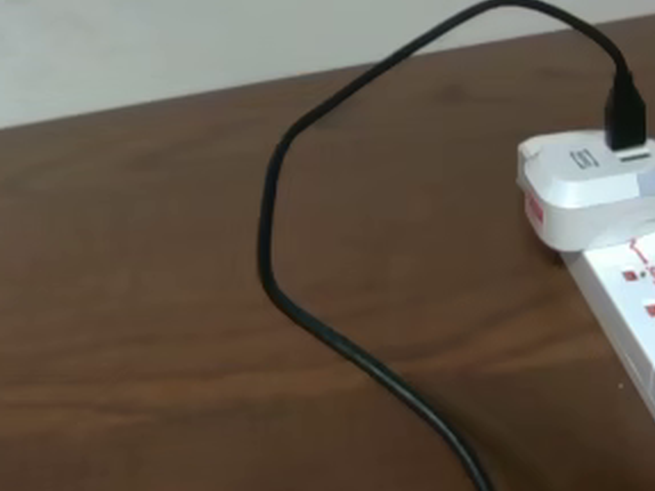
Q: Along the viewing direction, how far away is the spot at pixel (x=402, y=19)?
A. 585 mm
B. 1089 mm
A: A
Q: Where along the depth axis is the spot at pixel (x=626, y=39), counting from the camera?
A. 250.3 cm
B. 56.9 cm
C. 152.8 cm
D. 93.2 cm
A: B
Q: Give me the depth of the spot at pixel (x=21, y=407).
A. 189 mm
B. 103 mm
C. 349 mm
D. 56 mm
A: C
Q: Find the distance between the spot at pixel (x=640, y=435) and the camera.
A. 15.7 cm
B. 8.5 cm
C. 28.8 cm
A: C
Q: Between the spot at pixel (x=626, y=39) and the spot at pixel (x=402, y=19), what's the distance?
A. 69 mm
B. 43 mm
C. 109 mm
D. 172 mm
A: D
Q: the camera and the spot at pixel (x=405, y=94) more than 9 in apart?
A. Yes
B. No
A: A
